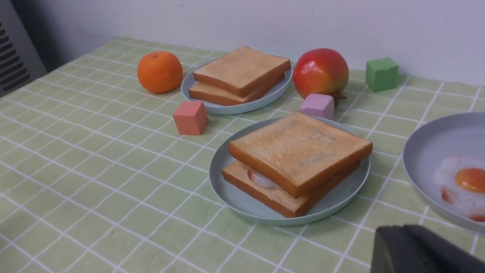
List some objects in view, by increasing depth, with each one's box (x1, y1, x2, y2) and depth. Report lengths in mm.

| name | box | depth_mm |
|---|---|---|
| toast sandwich | [229, 111, 373, 198] | 426 |
| round gray plate | [209, 118, 370, 226] | 442 |
| toast sandwich | [222, 161, 360, 218] | 452 |
| pink cube | [300, 93, 334, 120] | 513 |
| red apple | [293, 48, 349, 101] | 526 |
| red cube | [173, 101, 208, 135] | 549 |
| green cube | [365, 57, 398, 92] | 565 |
| round gray plate | [181, 60, 293, 115] | 592 |
| toast sandwich | [193, 46, 291, 97] | 620 |
| toast sandwich | [189, 74, 284, 106] | 633 |
| orange fruit | [137, 51, 183, 94] | 656 |

